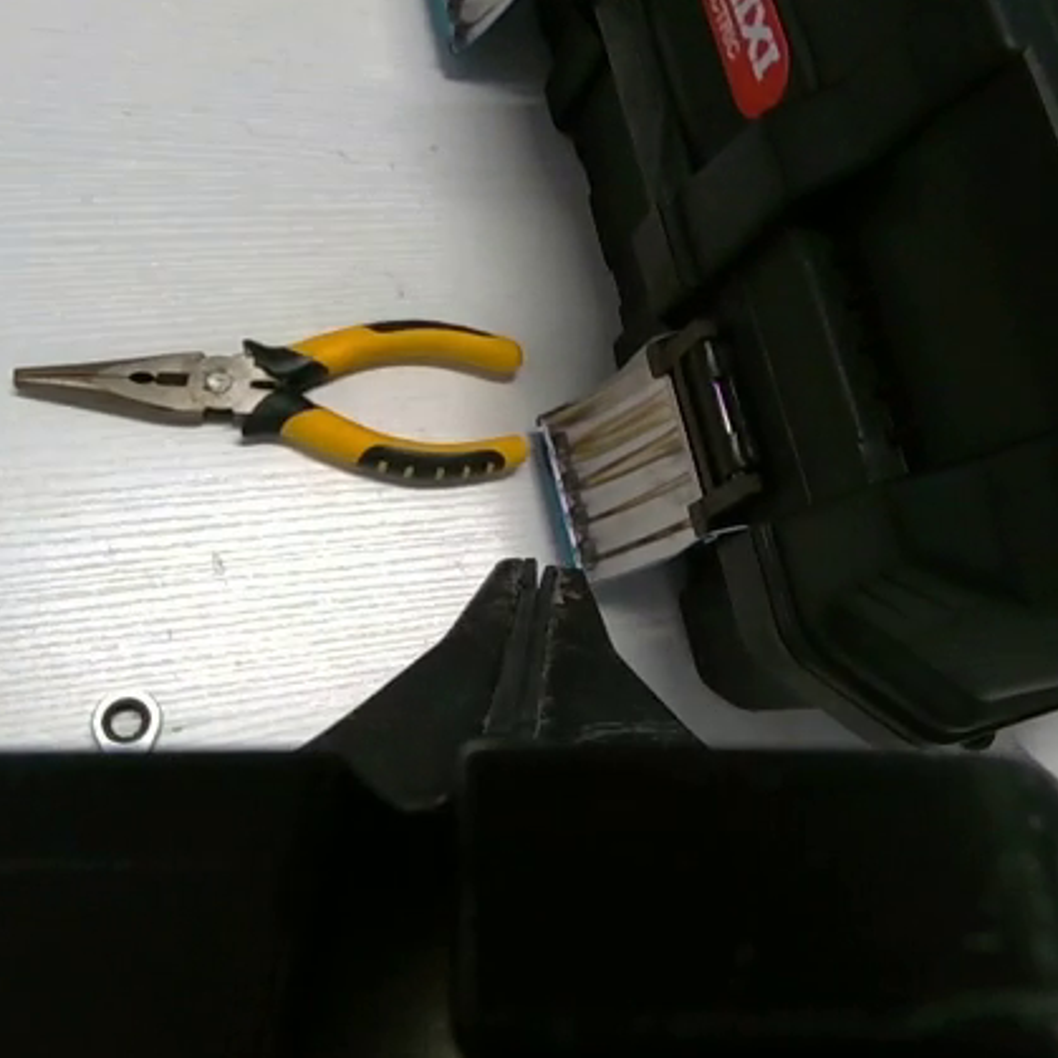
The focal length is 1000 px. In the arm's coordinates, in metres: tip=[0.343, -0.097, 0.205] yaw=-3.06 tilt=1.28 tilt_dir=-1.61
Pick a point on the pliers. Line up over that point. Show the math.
Pliers: pixel (296, 400)
Where the gripper would land: (335, 730)
Offset right in the image ≈ -0.025 m
Offset up in the image ≈ 0.104 m
Image right, in the arm's axes = (cos(yaw), sin(yaw)) = (cos(-3.06), sin(-3.06)) = (-0.997, -0.082)
Image up, in the arm's axes = (-sin(yaw), cos(yaw)) = (0.082, -0.997)
Move = offset right × image right + offset up × image up = -0.025 × (-0.997, -0.082) + 0.104 × (0.082, -0.997) = (0.033, -0.102) m
New position = tip + move = (0.343, -0.097) + (0.033, -0.102) = (0.376, -0.199) m
Length of the move = √(0.033² + (-0.102)²) = 0.107 m
Already lined up (within 0.02 m)? 0.107 ≥ 0.02, so no
